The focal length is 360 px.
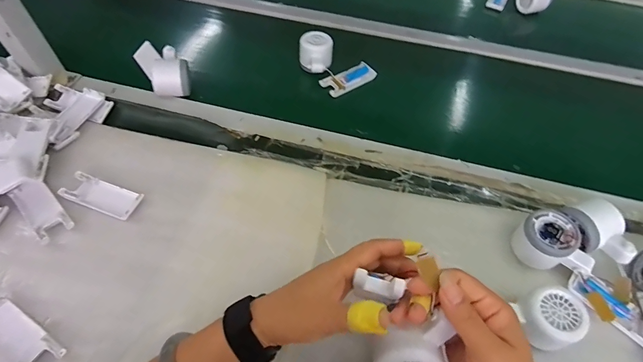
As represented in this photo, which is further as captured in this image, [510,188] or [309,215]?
[510,188]

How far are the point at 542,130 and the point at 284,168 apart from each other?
1.625 feet

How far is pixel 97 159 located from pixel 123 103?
11.3 centimetres

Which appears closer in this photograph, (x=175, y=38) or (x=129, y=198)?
(x=129, y=198)

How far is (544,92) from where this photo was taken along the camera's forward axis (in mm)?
689

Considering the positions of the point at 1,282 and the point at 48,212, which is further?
the point at 48,212

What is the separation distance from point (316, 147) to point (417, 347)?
330 mm

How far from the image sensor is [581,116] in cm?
65.0

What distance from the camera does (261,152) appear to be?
529 mm

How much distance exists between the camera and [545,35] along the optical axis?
2.771 feet

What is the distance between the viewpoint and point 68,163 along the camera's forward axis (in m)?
0.49

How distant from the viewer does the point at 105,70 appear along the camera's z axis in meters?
0.73

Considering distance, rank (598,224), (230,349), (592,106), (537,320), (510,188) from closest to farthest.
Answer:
(230,349) → (537,320) → (598,224) → (510,188) → (592,106)

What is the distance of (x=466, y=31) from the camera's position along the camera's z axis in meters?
0.88

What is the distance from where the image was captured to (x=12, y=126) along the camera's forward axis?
0.49 m

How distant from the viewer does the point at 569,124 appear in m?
0.65

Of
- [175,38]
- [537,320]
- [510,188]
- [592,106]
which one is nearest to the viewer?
[537,320]

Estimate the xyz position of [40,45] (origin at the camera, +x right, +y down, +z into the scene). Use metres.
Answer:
(-0.441, -0.213, 0.558)

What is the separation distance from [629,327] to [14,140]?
0.79 meters

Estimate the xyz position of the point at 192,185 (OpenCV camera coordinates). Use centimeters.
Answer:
(-17.4, 0.6, 48.1)

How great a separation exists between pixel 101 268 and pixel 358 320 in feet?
1.05

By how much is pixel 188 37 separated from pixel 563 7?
86.8cm

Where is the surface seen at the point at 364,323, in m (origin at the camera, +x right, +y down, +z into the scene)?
(0.029, 0.099, 0.246)
